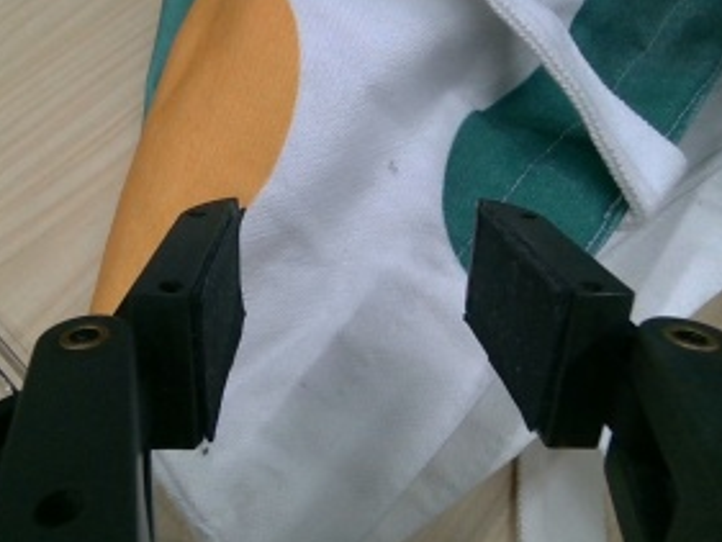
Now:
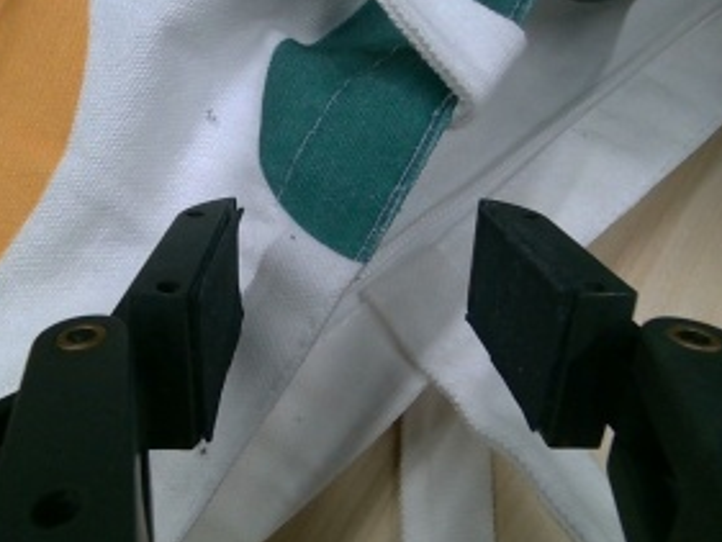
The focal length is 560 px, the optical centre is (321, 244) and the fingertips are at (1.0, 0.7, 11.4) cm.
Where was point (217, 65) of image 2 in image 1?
[403, 122]
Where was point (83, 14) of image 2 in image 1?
[294, 66]
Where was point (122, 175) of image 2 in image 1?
[312, 206]
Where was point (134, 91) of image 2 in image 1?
[334, 136]
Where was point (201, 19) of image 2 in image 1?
[397, 80]
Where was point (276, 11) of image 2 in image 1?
[458, 79]
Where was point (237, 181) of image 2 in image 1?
[411, 228]
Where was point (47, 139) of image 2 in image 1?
[253, 167]
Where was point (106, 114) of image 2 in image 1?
[309, 152]
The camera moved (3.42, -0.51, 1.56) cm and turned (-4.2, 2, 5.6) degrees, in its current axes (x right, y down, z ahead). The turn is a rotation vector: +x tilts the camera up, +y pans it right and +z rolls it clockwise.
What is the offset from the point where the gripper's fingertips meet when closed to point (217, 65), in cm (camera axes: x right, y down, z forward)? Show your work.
In image 1: (403, 122)
Lens distortion: small
Without the rotation = (403, 122) rotated by (4.2, -2, -5.6) degrees = (370, 72)
Disparity in x = 370 - 217 = 153 px
Pixels from centre = 370 - 321 = 49 px
Depth = (focal length · move right - pixels from centre · move ahead) / disparity = (560 · 3.42 - 49 · 1.56) / 153 = (1915.2 - 76.44) / 153 = 1838.76 / 153 = 12.0 cm
Right of the camera = (x - centre x) · depth / focal length = (217 - 321) · 12.0 / 560 = -2.2 cm
Down from the camera = (y - centre y) · depth / focal length = (65 - 244) · 12.0 / 560 = -3.8 cm
From the fingertips = (right, down, depth) - fingertips = (-2.2, -3.8, 12.0) - (1.0, 0.7, 11.4) = (-3.2, -4.5, 0.6) cm
Between the fingers? no
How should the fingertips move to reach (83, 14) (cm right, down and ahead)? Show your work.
In image 1: (294, 66)
Lens distortion: small
Without the rotation = (294, 66) rotated by (4.2, -2, -5.6) degrees = (254, 24)
Disparity in x = 254 - 83 = 171 px
Pixels from centre = 254 - 321 = -67 px
Depth = (focal length · move right - pixels from centre · move ahead) / disparity = (560 · 3.42 - (-67) · 1.56) / 171 = (1915.2 - (-104.52)) / 171 = 2019.72 / 171 = 11.8 cm
Right of the camera = (x - centre x) · depth / focal length = (83 - 321) · 11.8 / 560 = -5.0 cm
Down from the camera = (y - centre y) · depth / focal length = (14 - 244) · 11.8 / 560 = -4.8 cm
From the fingertips = (right, down, depth) - fingertips = (-5.0, -4.8, 11.8) - (1.0, 0.7, 11.4) = (-6.0, -5.5, 0.4) cm
Between the fingers? no
